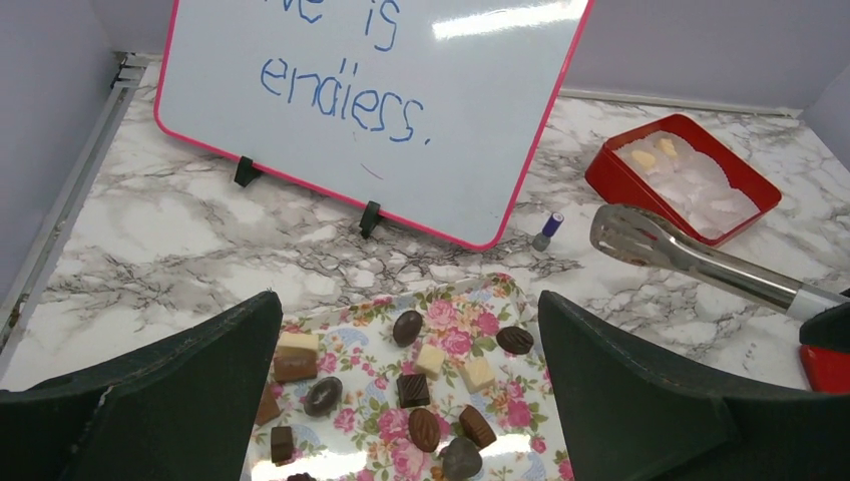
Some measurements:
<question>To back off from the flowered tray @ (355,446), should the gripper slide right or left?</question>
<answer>right</answer>
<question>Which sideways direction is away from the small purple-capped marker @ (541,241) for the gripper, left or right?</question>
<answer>left</answer>
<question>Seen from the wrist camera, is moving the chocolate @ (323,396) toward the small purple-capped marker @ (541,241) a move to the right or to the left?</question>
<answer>right</answer>
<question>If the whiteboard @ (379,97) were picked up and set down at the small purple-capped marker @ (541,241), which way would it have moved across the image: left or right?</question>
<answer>right</answer>
